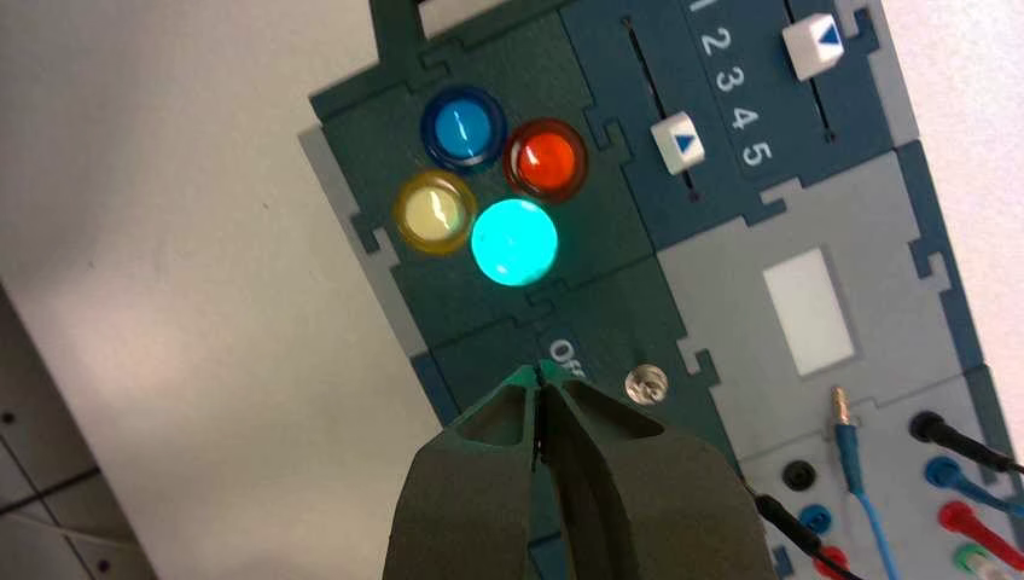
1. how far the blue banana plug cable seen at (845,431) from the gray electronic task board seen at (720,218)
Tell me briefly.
Best guess: 10.1 cm.
